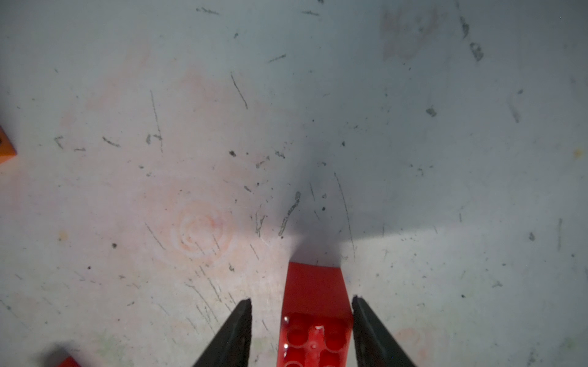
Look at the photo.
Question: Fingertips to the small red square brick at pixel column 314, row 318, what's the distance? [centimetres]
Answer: 1.5 cm, roughly.

